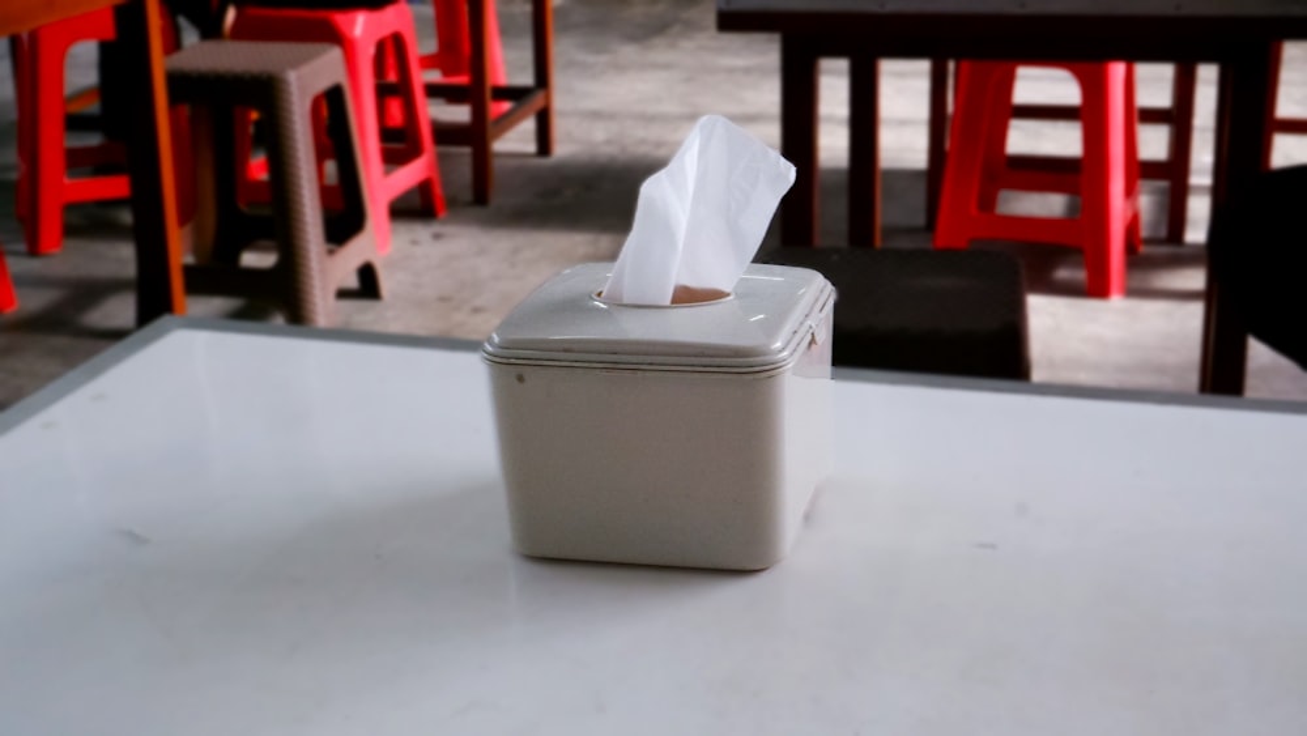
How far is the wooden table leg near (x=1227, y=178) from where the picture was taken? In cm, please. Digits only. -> 348.4
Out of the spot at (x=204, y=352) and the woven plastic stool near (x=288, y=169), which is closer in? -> spot at (x=204, y=352)
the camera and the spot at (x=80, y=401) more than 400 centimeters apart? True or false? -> false
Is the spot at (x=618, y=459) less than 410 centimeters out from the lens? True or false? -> true
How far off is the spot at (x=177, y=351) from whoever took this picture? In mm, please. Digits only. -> 2214
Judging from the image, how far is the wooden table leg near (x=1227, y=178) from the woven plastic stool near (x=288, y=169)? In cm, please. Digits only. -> 169.4
